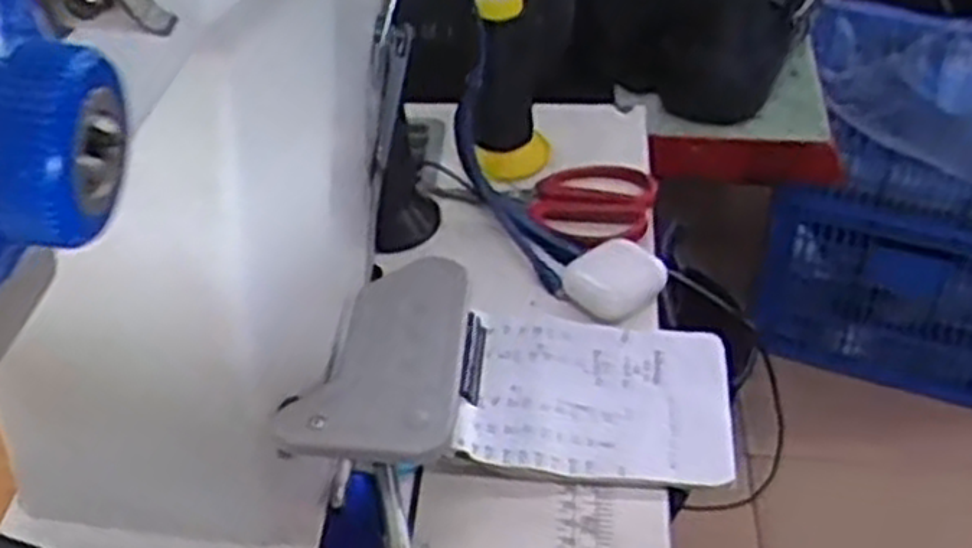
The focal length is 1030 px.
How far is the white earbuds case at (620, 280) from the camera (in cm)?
60.0
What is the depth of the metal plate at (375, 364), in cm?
44.4
